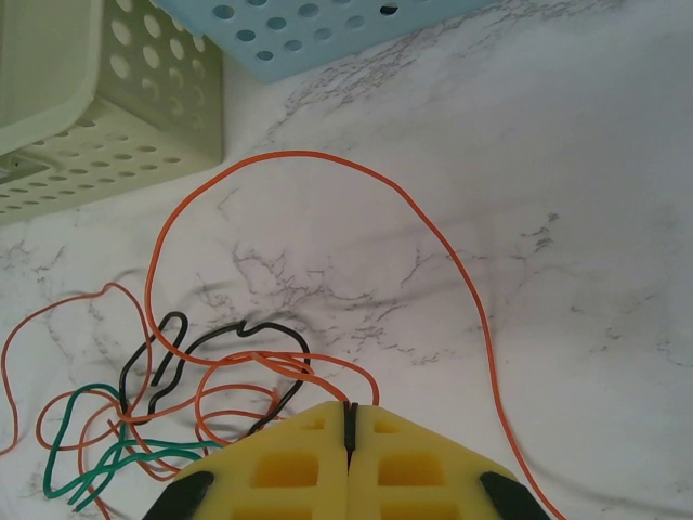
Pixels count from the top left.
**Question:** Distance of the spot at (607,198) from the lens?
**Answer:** 15.8 centimeters

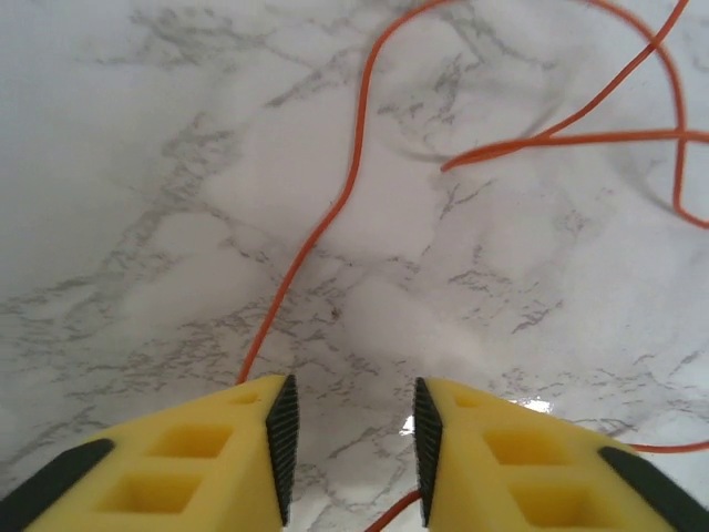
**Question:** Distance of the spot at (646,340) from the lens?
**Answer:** 12.8 centimeters

